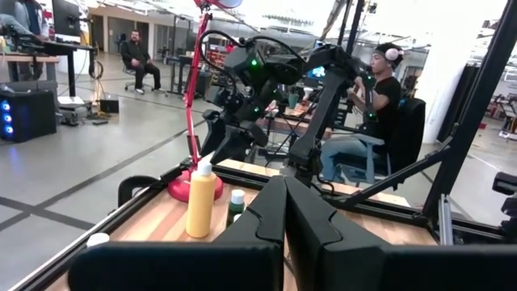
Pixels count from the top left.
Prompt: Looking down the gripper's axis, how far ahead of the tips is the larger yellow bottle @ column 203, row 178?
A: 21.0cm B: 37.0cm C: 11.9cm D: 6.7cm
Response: B

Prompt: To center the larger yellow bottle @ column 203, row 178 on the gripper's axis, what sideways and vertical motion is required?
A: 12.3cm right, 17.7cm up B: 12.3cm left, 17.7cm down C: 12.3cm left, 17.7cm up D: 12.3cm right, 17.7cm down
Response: B

